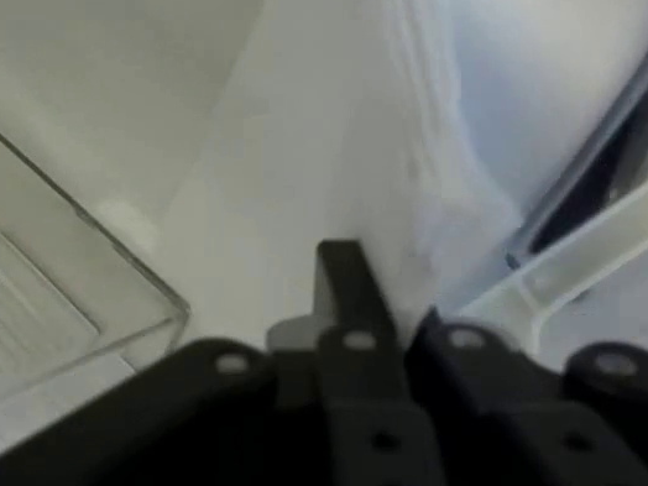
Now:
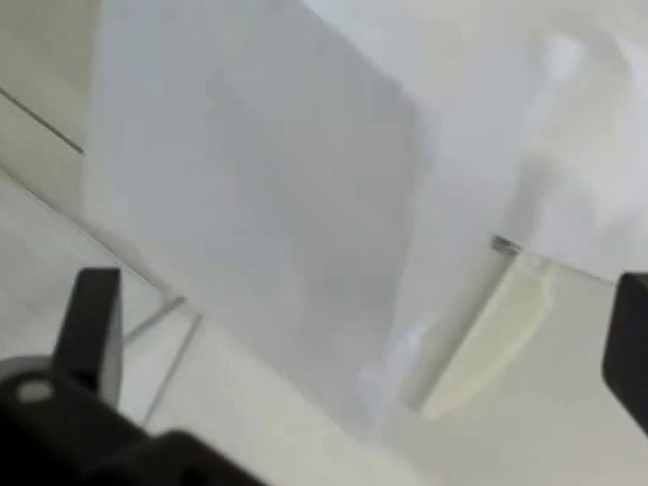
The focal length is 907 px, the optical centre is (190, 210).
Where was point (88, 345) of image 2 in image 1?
on the gripper
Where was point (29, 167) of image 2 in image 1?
out of view
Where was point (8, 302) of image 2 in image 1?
out of view
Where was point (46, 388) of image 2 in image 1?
on the gripper
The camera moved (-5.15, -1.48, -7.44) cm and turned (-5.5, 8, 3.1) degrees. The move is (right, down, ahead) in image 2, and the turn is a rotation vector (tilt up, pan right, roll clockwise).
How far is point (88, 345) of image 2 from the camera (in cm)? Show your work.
Same point in image 1: it moves with the camera, so can't triangulate
Depth: about 12.9 cm
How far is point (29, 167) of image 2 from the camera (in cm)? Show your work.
Same point in image 1: out of view, so can't triangulate
Depth: about 38.0 cm
